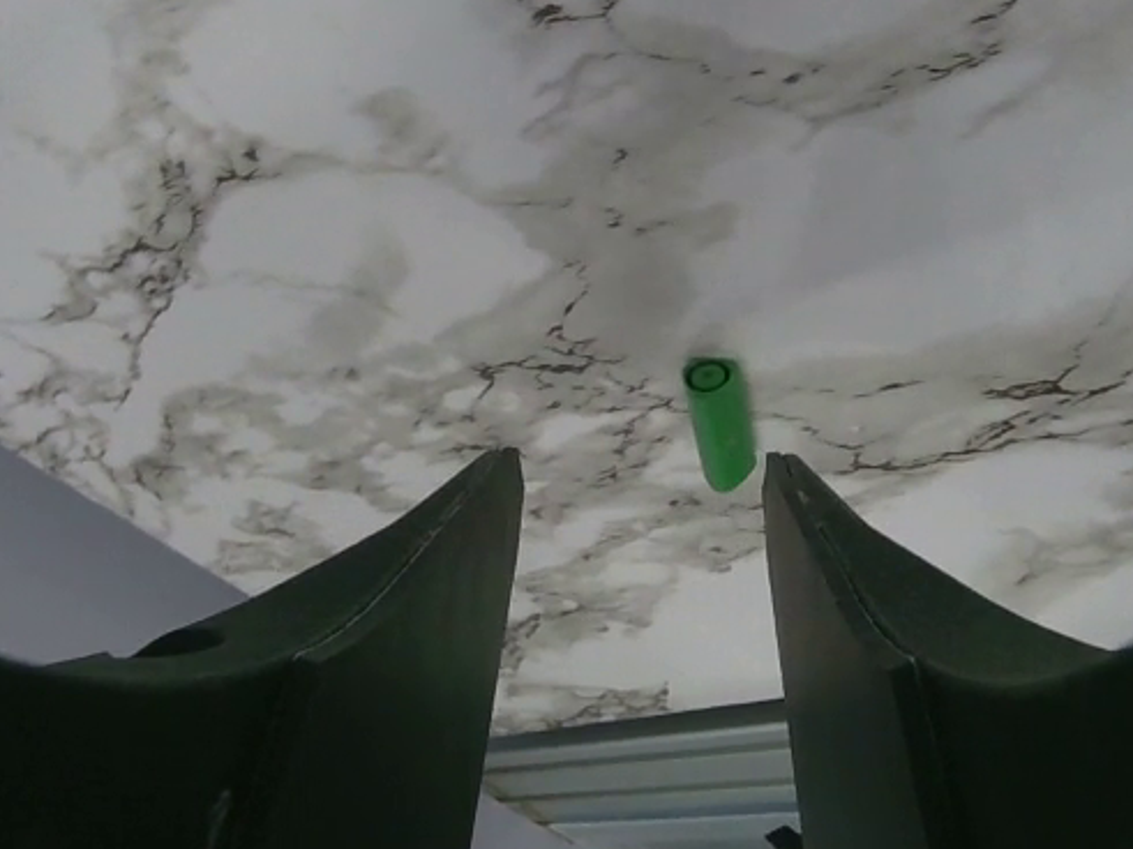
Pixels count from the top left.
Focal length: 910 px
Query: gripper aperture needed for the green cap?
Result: 1.2 cm wide.
